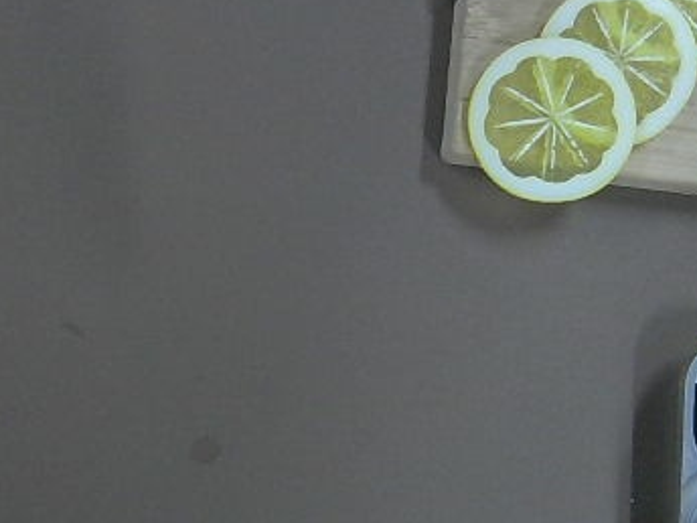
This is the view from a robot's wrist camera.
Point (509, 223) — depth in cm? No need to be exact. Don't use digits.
thirty-five centimetres
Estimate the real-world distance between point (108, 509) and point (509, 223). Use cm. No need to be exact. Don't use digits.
eighteen centimetres
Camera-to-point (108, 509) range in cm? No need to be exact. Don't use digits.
thirty-three centimetres
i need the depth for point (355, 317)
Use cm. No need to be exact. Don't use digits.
thirty-four centimetres
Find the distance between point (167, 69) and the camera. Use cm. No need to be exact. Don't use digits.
thirty-four centimetres
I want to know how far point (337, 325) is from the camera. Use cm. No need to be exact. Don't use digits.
thirty-four centimetres
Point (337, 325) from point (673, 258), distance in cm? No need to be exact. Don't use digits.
thirteen centimetres
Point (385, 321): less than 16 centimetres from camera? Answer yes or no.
no
